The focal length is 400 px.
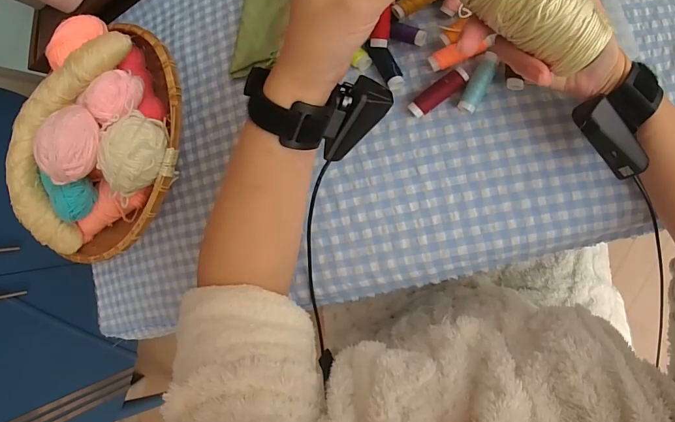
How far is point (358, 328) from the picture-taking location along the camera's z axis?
0.574 metres

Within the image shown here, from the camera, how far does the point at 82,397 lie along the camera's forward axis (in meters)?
0.872

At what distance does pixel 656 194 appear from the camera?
25.9 cm

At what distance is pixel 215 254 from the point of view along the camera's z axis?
1.040 feet

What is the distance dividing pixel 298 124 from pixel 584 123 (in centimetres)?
20.0

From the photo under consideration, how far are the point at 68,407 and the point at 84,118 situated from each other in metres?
0.936

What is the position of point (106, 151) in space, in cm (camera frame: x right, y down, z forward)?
(-22.2, -6.4, 33.9)

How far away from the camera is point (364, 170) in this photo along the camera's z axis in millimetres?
375

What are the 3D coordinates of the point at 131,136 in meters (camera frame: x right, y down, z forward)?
(-0.197, -0.077, 0.346)

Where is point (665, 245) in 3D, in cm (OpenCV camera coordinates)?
(29.5, 2.0, 27.3)

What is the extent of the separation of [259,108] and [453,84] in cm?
17.7

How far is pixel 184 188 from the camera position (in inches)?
17.54

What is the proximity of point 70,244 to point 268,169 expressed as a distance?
0.317 metres

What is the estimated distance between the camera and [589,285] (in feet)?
1.521

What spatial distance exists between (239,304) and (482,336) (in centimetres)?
21.2

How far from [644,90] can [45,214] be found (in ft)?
1.966

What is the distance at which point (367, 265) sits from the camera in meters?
0.372

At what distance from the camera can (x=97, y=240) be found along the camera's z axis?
0.449 m
